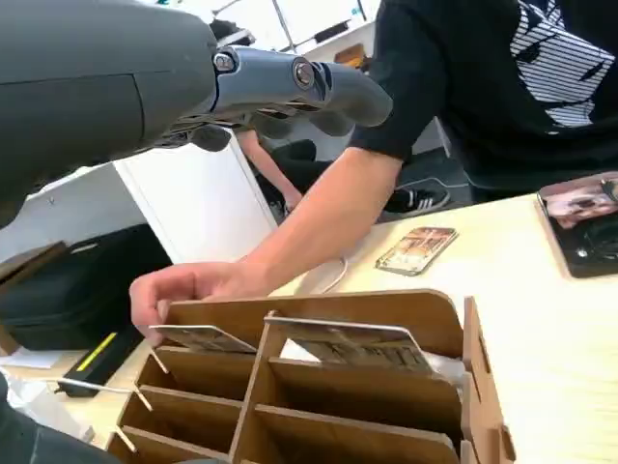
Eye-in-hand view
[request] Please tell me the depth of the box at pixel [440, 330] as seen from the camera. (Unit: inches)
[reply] Approx. 8.0 inches.
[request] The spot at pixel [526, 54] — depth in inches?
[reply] Approx. 23.1 inches.
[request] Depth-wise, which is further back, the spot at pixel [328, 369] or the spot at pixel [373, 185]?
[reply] The spot at pixel [373, 185].
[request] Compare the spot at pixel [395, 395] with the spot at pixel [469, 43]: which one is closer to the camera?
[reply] The spot at pixel [395, 395].
